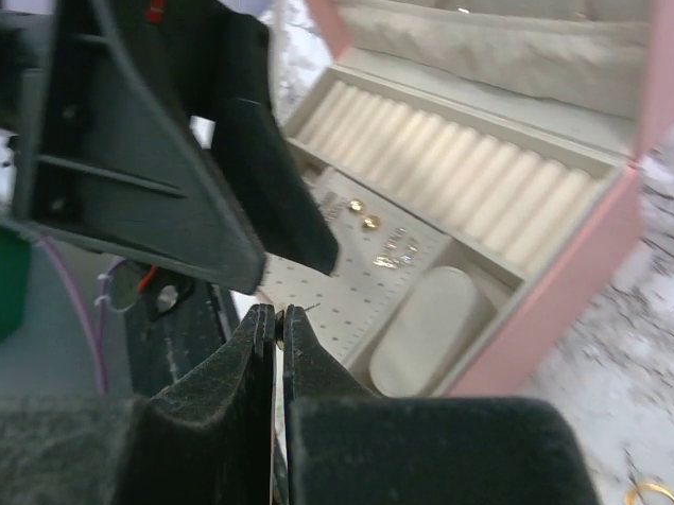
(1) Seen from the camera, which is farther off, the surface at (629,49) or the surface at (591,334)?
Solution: surface at (591,334)
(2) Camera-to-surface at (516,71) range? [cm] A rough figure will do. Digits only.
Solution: 24
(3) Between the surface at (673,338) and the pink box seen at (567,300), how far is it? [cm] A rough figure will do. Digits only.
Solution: 6
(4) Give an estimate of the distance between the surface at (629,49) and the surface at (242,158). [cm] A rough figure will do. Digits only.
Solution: 16
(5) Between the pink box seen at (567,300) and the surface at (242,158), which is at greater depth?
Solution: pink box seen at (567,300)
